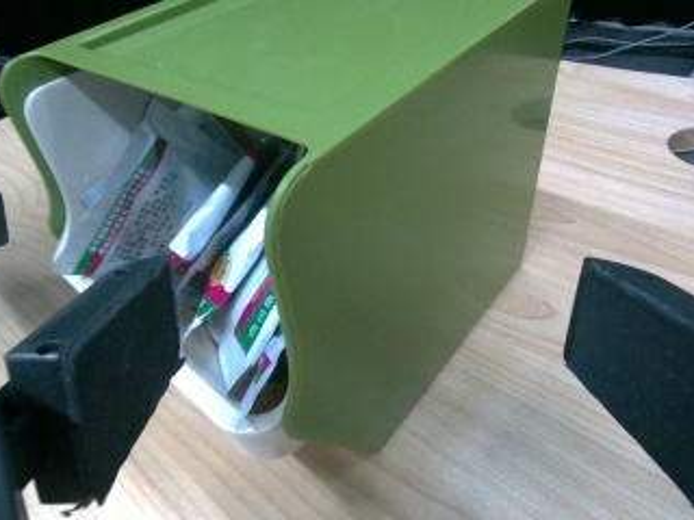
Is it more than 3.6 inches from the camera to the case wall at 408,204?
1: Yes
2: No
1: Yes
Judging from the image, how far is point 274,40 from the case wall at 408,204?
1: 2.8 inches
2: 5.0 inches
1: 2.8 inches
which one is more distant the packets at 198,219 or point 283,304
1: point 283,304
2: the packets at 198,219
2: the packets at 198,219
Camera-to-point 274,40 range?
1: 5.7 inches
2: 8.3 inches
1: 5.7 inches
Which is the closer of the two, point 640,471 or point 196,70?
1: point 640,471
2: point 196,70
2: point 196,70
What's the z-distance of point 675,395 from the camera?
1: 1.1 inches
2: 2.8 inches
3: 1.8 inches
2: 2.8 inches
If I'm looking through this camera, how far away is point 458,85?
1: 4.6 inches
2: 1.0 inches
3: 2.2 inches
1: 4.6 inches
